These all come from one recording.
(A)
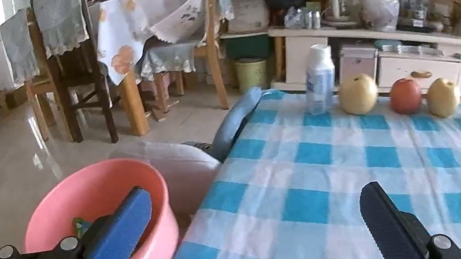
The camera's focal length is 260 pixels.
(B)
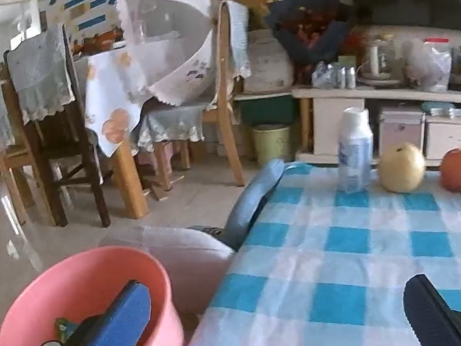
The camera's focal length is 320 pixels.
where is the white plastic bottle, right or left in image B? right
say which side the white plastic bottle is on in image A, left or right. right
